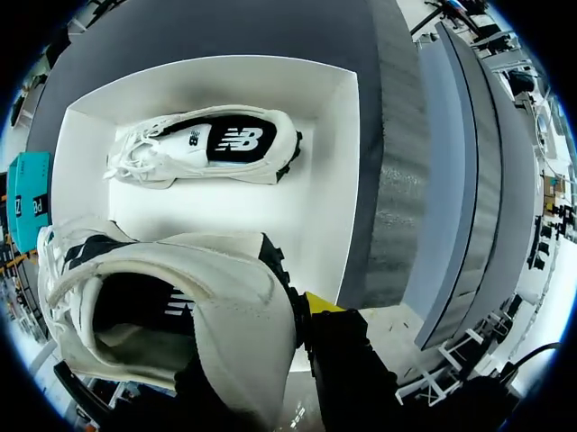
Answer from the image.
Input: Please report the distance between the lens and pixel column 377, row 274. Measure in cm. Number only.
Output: 31.3
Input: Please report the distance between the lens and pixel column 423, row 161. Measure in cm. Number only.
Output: 28.3
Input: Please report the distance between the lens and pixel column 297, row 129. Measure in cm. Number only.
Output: 25.5
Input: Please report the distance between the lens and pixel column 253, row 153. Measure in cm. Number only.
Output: 21.5
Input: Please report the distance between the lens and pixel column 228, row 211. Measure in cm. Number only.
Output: 26.6
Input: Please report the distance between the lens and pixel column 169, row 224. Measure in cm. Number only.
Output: 26.0
